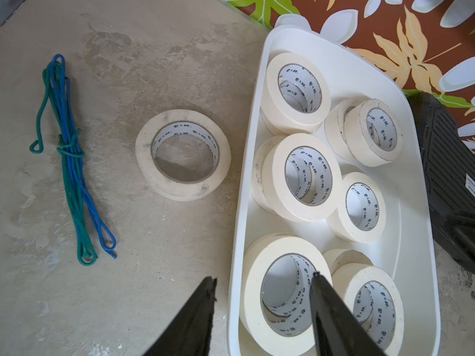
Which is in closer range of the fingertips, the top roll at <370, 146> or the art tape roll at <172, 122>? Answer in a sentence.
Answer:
The art tape roll is closer.
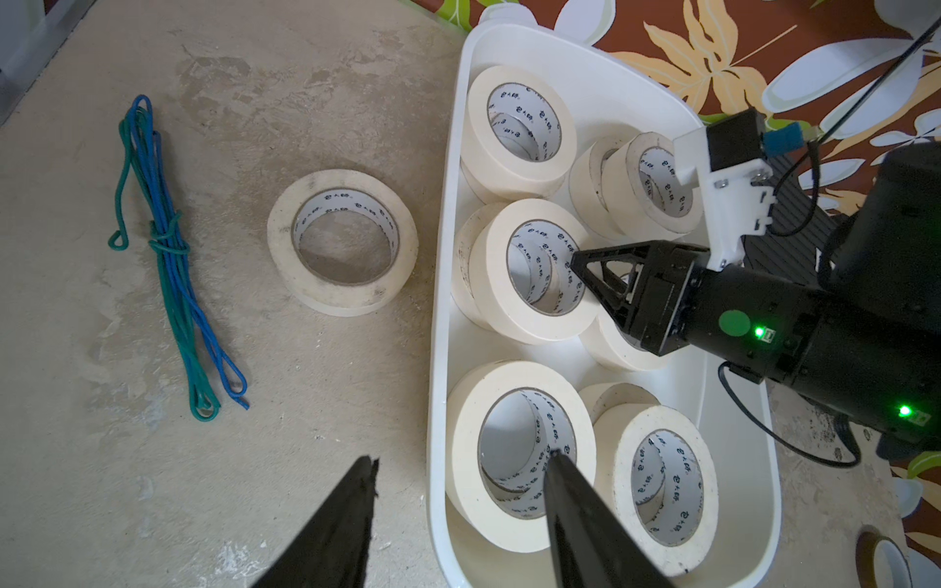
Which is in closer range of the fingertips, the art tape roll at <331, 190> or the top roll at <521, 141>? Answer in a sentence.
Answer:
The art tape roll is closer.
